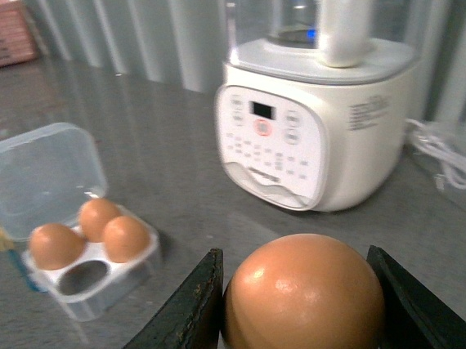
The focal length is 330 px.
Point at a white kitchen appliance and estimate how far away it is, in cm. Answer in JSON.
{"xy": [313, 98], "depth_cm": 29.8}
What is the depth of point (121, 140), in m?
0.61
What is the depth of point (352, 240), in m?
0.36
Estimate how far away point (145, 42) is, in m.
0.83
